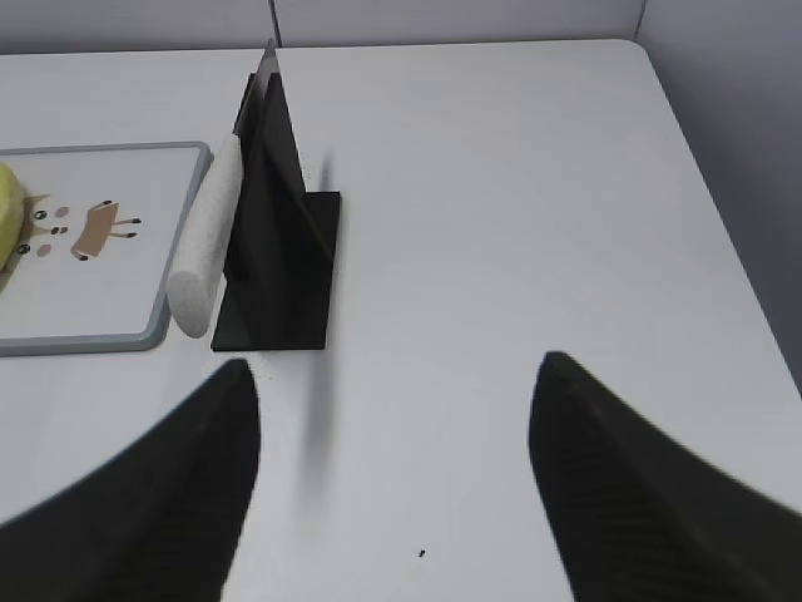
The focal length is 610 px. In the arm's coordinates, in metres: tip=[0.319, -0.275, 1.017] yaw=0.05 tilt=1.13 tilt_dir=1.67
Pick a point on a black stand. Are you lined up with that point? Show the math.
Black stand: at (282, 247)
Spot straight below the gripper: below the image
Gap right in the image ~ -0.096 m
Gap up in the image ~ 0.234 m
Image right, in the arm's axes = (cos(yaw), sin(yaw)) = (cos(0.05), sin(0.05)) = (0.999, 0.050)
Image up, in the arm's axes = (-sin(yaw), cos(yaw)) = (-0.050, 0.999)
Move = gap right * image right + gap up * image up = -0.096 * (0.999, 0.050) + 0.234 * (-0.050, 0.999) = (-0.108, 0.229) m
Target = tip + move = (0.319, -0.275) + (-0.108, 0.229) = (0.211, -0.046) m
Length of the move = sqrt((-0.108)**2 + 0.229**2) = 0.253 m
Lined up (within 0.02 m)? 0.253 >= 0.02, so no
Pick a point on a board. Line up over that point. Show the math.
Board: at (84, 275)
Spot straight below the gripper: below the image
Gap right in the image ~ -0.255 m
Gap up in the image ~ 0.248 m
Image right, in the arm's axes = (cos(yaw), sin(yaw)) = (cos(0.05), sin(0.05)) = (0.999, 0.050)
Image up, in the arm's axes = (-sin(yaw), cos(yaw)) = (-0.050, 0.999)
Move = gap right * image right + gap up * image up = -0.255 * (0.999, 0.050) + 0.248 * (-0.050, 0.999) = (-0.267, 0.235) m
Target = tip + move = (0.319, -0.275) + (-0.267, 0.235) = (0.052, -0.040) m
Length of the move = sqrt((-0.267)**2 + 0.235**2) = 0.356 m
Lined up before moving (within 0.02 m)? 0.356 >= 0.02, so no
